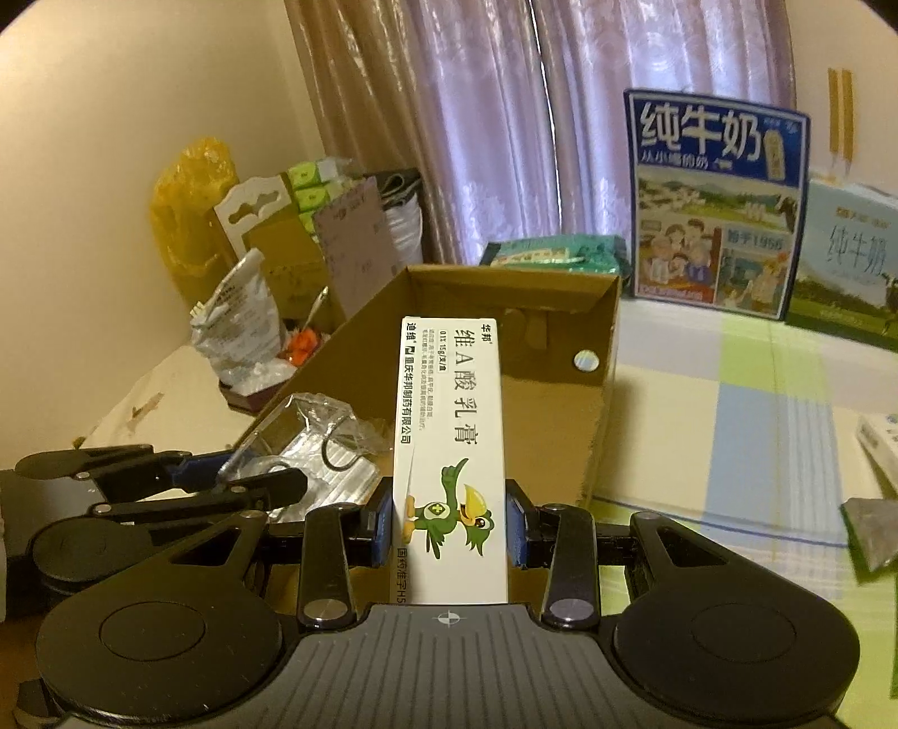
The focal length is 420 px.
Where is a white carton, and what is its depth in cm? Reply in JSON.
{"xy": [447, 459], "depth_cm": 13.1}
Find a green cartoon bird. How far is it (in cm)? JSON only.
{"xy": [438, 517], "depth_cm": 12.1}
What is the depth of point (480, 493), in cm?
12.5
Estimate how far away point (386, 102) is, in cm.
138.0
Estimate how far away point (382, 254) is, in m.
1.334
